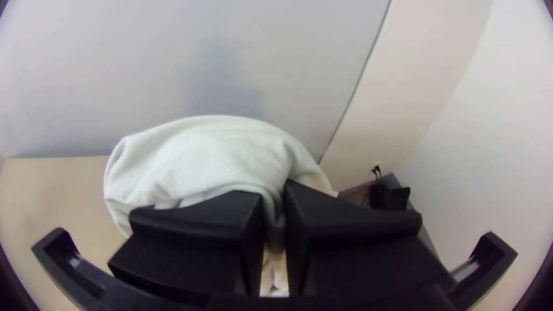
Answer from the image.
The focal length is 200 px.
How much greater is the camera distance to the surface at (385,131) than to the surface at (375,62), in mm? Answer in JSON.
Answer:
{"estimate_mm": 341}
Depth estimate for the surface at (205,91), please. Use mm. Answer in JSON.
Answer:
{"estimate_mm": 422}
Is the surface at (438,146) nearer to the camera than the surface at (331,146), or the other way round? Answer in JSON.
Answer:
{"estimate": "surface at (331,146)"}
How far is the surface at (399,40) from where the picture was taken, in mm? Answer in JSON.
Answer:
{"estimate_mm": 477}
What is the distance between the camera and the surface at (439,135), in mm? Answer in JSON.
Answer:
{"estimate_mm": 1020}
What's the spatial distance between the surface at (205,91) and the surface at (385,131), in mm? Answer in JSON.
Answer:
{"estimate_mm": 822}
